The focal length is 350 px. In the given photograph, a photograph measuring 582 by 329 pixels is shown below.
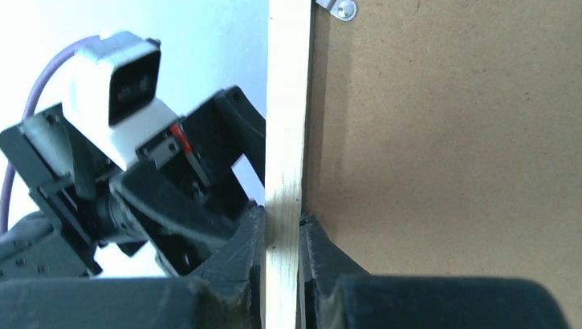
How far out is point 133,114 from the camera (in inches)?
8.45

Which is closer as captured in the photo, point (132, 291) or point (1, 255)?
point (132, 291)

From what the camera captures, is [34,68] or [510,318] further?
[34,68]

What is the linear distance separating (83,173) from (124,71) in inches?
3.87

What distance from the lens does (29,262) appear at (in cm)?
23.6

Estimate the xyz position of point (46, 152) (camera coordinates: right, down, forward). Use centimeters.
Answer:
(-17.0, -0.9, 24.0)

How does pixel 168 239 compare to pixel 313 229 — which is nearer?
pixel 313 229

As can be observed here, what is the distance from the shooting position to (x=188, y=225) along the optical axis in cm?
17.8

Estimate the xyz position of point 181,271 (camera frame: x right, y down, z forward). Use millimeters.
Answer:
(-61, 60, 191)

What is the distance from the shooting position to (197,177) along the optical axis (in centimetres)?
23.4

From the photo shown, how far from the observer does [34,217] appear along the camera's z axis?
0.274 meters

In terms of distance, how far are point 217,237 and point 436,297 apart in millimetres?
160

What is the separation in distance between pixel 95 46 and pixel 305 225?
147mm

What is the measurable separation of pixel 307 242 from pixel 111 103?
0.147 meters

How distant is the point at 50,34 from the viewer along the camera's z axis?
49.2 cm

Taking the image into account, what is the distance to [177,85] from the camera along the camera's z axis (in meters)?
0.568

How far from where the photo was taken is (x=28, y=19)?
480 mm
